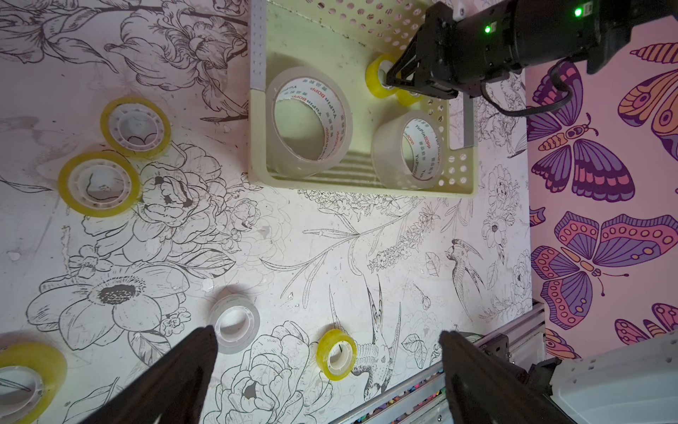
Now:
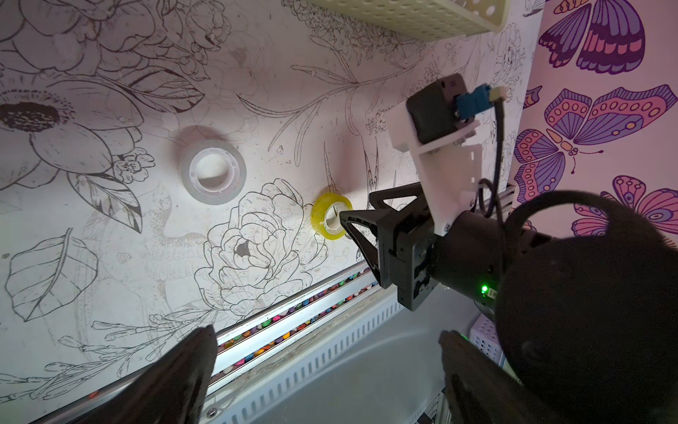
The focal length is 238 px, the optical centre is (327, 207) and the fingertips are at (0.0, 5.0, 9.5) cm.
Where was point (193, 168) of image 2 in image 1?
[219, 322]
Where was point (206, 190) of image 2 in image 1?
[225, 341]
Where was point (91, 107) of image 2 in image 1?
[156, 282]
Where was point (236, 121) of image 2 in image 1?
[257, 277]
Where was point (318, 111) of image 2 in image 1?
[324, 260]
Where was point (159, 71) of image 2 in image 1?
[207, 251]
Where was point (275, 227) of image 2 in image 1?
[282, 367]
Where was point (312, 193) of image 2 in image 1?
[318, 331]
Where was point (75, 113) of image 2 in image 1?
[145, 288]
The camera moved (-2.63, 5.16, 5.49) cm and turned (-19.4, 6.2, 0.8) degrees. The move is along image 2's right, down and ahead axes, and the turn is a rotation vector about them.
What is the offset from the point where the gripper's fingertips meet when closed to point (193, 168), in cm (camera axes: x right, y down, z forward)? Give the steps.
Match in image 1: (219, 322)
Lens distortion: small, but non-square pixels can throw off triangulation
Estimated depth ≈ 18.2 cm
Right of the camera ≈ -10.2 cm
Down from the camera ≈ -2.8 cm
Offset = (right, down, depth) - fingertips = (-10.2, -2.8, 18.2) - (0.0, 5.0, 9.5) = (-10.2, -7.8, 8.7) cm
Between the fingers? no
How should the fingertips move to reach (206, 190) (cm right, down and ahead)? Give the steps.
Match in image 1: (225, 341)
Lens distortion: small, but non-square pixels can throw off triangulation
Estimated depth ≈ 18.3 cm
Right of the camera = (x - centre x) · depth / focal length = (206 - 327) · 18.3 / 238 = -9.3 cm
Down from the camera = (y - centre y) · depth / focal length = (190 - 207) · 18.3 / 238 = -1.3 cm
Offset = (right, down, depth) - fingertips = (-9.3, -1.3, 18.3) - (0.0, 5.0, 9.5) = (-9.3, -6.3, 8.8) cm
Between the fingers? no
